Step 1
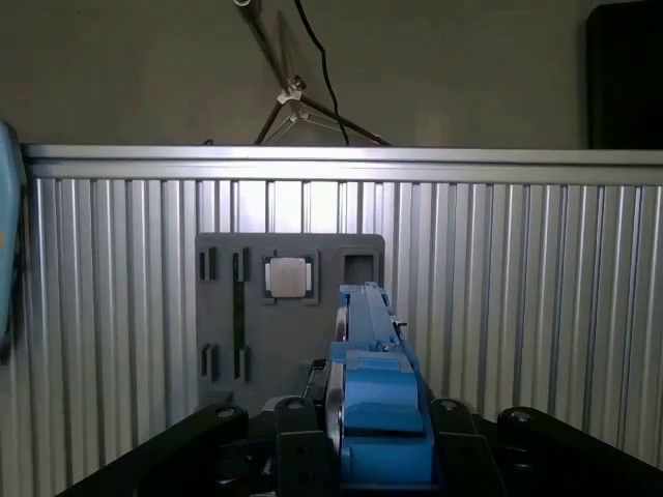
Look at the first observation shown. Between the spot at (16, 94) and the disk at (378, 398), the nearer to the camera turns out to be the disk at (378, 398).
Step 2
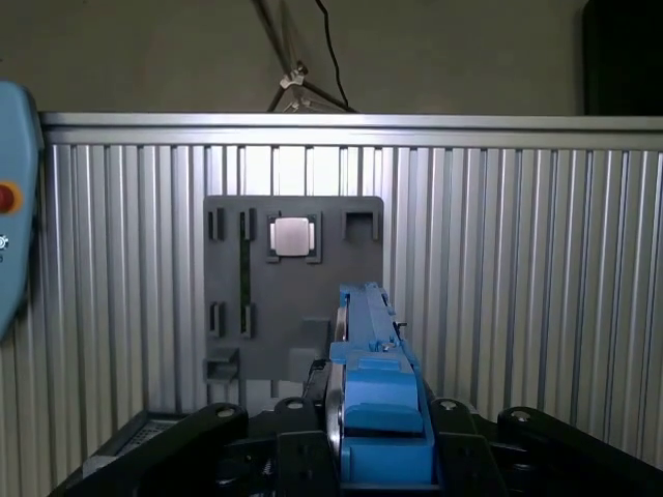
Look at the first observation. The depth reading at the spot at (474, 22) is 1172 millimetres.
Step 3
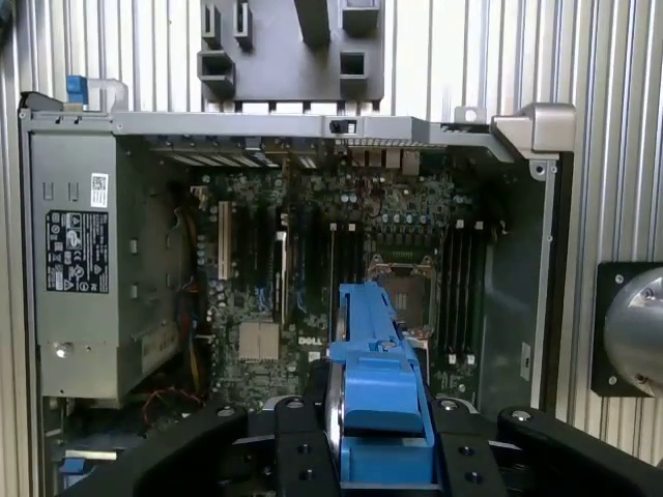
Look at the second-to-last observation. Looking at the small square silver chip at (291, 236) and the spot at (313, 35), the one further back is the spot at (313, 35).
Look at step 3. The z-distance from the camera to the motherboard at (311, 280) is 459 millimetres.
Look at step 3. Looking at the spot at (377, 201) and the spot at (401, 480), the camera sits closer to the spot at (401, 480).
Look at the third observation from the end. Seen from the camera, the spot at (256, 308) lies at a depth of 443 millimetres.
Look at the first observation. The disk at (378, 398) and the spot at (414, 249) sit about 358 millimetres from each other.
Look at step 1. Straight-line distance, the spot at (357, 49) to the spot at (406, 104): 217 millimetres.
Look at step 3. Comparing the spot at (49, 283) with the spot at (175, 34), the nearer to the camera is the spot at (49, 283).
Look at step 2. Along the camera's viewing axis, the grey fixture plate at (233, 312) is 471 millimetres out.
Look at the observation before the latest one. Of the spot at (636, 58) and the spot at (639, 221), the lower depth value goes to the spot at (639, 221).
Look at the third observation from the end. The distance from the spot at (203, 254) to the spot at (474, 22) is 1144 millimetres.
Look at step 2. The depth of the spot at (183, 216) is 474 millimetres.
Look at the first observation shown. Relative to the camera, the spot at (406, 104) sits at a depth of 1183 millimetres.
